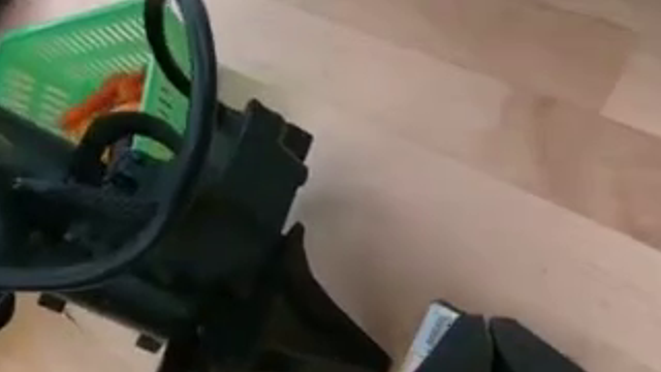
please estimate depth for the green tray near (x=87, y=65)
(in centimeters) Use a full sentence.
The camera sees the green tray near (x=87, y=65) at a depth of 49.5 centimeters.

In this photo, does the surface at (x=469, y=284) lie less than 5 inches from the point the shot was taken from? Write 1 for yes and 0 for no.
0

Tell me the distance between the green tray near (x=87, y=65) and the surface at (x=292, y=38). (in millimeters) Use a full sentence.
The actual distance between the green tray near (x=87, y=65) and the surface at (x=292, y=38) is close to 156 millimeters.

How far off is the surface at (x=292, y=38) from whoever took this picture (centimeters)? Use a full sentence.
From the lens, the surface at (x=292, y=38) is about 42.9 centimeters away.

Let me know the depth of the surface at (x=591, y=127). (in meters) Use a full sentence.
The camera is separated from the surface at (x=591, y=127) by 0.303 meters.

